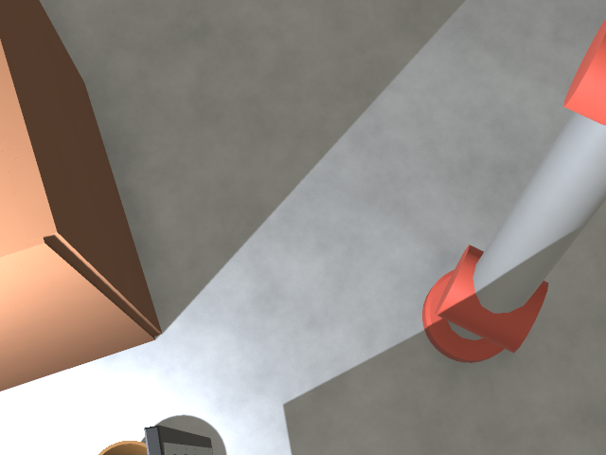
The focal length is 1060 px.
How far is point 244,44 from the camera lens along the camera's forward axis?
113.0 centimetres

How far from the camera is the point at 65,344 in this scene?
3.002 ft

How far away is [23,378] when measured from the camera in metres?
1.02

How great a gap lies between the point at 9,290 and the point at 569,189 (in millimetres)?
387

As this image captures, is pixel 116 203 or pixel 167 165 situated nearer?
pixel 116 203

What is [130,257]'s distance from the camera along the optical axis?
98.3cm

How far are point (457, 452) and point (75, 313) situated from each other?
43.4 centimetres

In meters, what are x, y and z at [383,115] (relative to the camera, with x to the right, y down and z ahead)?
(0.084, -0.118, 1.115)

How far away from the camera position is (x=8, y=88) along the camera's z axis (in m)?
0.60

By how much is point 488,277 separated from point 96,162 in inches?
14.15

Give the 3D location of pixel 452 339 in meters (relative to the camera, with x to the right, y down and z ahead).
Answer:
(0.144, 0.109, 1.031)

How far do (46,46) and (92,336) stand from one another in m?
0.25

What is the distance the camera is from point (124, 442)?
0.95 meters

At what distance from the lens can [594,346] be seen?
3.497 feet

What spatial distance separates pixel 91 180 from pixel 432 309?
36.6cm

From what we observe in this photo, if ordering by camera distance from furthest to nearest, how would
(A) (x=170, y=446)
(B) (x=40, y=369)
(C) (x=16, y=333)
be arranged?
(B) (x=40, y=369)
(C) (x=16, y=333)
(A) (x=170, y=446)

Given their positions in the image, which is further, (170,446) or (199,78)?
(199,78)

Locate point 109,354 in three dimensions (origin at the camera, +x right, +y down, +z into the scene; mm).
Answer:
(-192, 126, 1056)

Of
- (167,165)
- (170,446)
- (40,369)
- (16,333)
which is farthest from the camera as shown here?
(167,165)

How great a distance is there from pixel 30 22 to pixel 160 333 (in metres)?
0.37

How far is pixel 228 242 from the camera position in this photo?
1084 millimetres

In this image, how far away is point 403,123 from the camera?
3.651 feet
